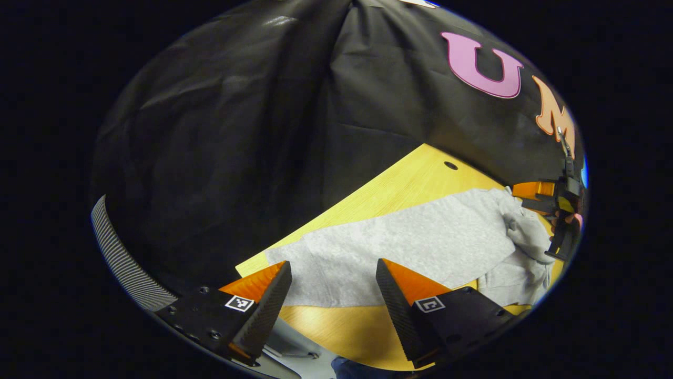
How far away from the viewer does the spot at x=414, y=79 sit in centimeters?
Around 42.9 cm.
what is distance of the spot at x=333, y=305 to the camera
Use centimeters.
Around 15.0 cm.
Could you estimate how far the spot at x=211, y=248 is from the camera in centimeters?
Around 40.6 cm.
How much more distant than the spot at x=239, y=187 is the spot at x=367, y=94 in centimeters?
Around 8.5 cm.
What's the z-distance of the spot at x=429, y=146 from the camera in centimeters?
Around 57.0 cm.
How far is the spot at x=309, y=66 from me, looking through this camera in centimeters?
Around 38.8 cm.
